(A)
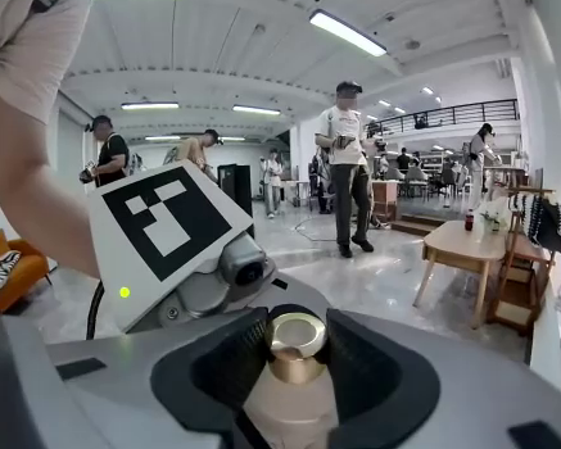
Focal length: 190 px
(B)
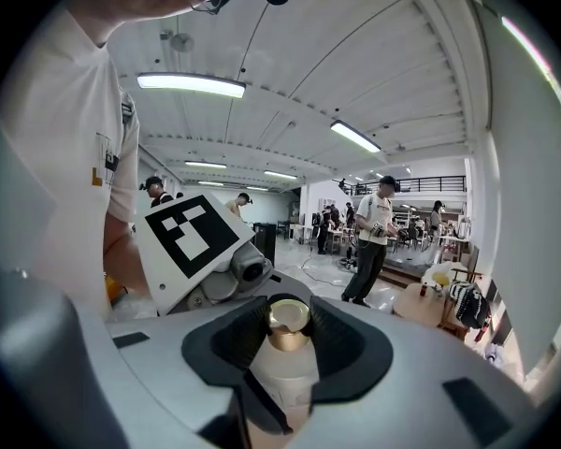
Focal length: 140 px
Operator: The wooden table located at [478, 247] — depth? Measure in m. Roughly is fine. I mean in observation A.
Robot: 0.8 m
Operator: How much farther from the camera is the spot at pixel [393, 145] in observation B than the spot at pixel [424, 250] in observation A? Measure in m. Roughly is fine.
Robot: 1.2 m
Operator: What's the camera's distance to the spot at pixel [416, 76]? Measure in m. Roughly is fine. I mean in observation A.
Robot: 2.3 m
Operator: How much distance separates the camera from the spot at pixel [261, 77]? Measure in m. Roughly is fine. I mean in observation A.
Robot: 3.2 m
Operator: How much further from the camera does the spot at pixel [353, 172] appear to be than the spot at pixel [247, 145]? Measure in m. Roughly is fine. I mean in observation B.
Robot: 0.5 m
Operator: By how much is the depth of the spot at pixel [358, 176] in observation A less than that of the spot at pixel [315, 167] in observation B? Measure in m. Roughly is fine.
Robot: 2.4 m
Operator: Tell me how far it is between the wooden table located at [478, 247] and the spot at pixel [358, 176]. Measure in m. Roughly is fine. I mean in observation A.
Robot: 1.3 m
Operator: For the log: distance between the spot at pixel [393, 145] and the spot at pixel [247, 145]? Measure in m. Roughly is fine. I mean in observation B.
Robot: 3.4 m
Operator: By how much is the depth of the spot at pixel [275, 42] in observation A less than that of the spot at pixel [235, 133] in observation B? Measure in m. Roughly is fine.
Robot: 0.5 m
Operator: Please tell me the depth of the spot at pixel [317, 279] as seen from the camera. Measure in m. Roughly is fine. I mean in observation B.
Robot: 2.6 m
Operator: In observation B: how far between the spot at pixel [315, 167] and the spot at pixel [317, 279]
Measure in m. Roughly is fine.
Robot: 3.4 m
